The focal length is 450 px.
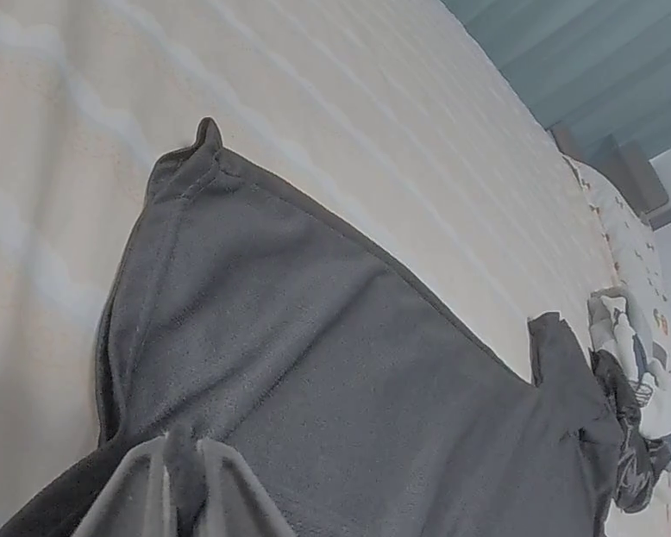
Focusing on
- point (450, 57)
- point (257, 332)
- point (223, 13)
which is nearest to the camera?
point (257, 332)

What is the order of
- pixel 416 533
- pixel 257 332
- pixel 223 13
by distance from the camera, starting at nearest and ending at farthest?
pixel 257 332, pixel 416 533, pixel 223 13

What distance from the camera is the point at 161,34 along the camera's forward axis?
0.702ft

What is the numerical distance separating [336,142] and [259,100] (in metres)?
0.070

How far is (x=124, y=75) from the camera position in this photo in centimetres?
18.2

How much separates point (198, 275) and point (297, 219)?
0.074m

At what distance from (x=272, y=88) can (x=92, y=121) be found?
0.143 metres

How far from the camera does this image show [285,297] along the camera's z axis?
205mm

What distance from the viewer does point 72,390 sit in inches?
4.78

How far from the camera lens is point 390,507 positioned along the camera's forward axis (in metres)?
0.215

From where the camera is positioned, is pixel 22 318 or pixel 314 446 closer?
pixel 22 318

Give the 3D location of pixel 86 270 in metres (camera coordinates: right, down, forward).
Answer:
(-0.084, 0.002, 0.138)

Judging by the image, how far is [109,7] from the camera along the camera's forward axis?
190 mm

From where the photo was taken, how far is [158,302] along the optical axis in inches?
6.08

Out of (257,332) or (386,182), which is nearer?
(257,332)

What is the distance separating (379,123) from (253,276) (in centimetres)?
23.7

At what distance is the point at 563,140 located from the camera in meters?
1.672

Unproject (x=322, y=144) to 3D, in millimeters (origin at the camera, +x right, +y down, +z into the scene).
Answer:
(-7, -81, 294)

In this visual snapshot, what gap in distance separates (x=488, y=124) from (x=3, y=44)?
718mm

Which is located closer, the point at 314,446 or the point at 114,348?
the point at 114,348

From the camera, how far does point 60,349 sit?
12.2 cm

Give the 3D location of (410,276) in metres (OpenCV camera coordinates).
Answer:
(0.047, 0.005, 0.295)

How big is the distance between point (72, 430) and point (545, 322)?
0.465 m
